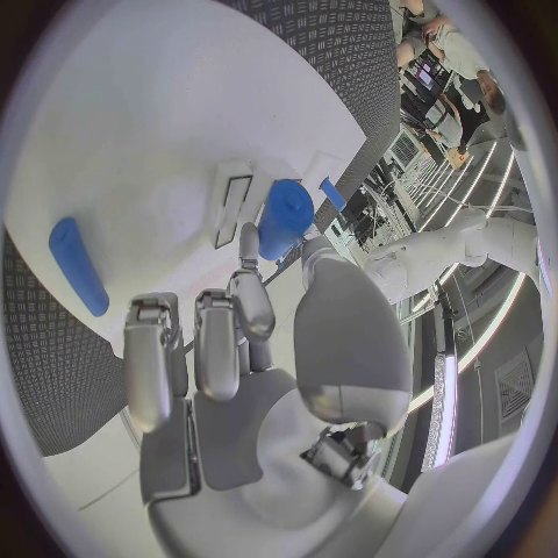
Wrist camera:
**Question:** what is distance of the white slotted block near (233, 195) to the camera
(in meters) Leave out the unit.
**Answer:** 0.097

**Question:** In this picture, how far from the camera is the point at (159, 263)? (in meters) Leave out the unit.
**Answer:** 0.097

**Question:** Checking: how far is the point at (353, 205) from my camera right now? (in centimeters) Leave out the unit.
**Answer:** 161.2

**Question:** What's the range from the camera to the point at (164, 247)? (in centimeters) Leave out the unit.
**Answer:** 9.1

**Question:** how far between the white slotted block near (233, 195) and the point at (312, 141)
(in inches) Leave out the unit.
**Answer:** 3.6

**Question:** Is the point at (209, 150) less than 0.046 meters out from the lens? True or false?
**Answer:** False

